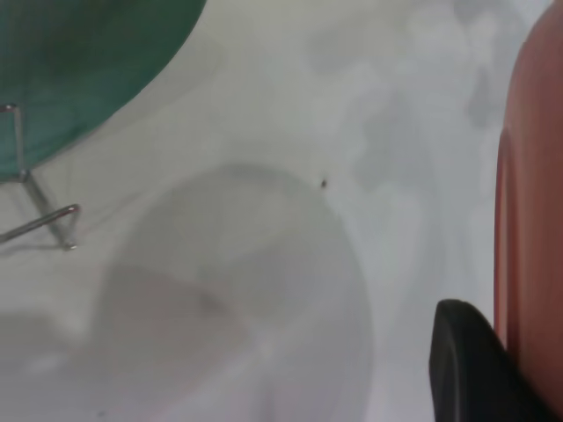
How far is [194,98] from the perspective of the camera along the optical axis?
1.006 feet

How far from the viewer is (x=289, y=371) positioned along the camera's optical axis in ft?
0.985

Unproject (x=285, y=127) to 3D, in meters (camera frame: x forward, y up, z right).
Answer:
(0.331, 0.055, -0.002)

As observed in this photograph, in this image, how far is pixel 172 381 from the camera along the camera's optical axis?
26.9 centimetres

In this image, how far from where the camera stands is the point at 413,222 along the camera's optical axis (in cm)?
36.7

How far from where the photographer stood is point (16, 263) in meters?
0.247

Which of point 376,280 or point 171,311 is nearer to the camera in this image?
point 171,311

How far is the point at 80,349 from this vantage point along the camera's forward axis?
252 millimetres

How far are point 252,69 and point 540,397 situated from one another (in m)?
0.269

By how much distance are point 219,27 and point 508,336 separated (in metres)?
0.268

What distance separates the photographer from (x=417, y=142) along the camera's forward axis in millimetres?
384

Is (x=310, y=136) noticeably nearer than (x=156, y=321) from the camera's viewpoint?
No

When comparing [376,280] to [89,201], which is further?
[376,280]

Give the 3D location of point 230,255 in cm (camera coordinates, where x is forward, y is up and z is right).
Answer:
(29.7, -2.1, -3.2)

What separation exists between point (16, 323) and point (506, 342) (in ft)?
0.696

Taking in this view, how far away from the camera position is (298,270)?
316 millimetres

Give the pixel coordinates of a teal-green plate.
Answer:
[80,61]

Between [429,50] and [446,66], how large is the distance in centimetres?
1.8
